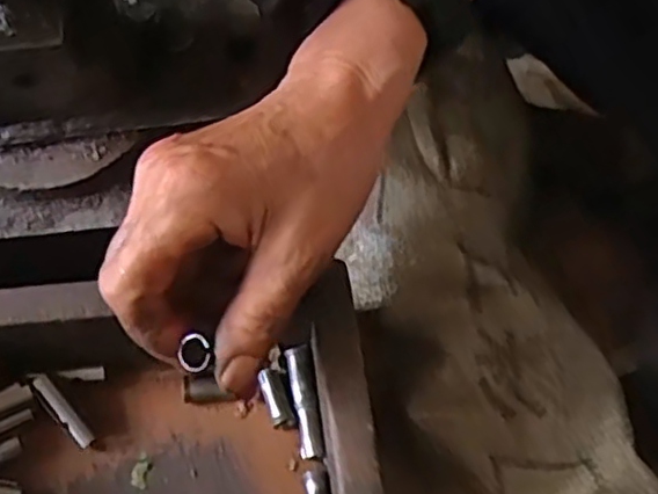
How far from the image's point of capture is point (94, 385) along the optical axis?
1.102 feet

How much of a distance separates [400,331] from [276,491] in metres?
0.093

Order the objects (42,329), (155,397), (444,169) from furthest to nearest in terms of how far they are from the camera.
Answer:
1. (444,169)
2. (155,397)
3. (42,329)

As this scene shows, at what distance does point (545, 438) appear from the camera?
1.144ft

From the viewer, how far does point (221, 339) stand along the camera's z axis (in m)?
0.266

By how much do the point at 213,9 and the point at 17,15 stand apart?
11.2 centimetres

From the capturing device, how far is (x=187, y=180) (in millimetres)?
243

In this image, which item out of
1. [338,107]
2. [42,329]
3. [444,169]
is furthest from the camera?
[444,169]

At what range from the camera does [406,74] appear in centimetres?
28.4

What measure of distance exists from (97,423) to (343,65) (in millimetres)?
191

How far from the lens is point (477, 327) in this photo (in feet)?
1.172

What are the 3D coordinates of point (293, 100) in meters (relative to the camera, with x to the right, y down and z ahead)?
(-0.013, -0.054, 0.275)

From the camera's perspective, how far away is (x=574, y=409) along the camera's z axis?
1.178 feet

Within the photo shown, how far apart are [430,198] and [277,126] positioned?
0.129m

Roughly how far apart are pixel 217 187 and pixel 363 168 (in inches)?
2.32

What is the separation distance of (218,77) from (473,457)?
8.25 inches

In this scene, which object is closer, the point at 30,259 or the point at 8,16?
the point at 8,16

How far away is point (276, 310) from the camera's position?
0.262 meters

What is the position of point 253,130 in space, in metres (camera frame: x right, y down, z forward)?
(-0.027, -0.041, 0.262)

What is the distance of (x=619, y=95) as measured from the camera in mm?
592

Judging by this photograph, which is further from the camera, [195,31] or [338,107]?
[195,31]

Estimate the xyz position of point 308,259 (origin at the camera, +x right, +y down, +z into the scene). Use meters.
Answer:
(-0.007, 0.004, 0.261)

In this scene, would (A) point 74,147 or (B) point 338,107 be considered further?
(A) point 74,147
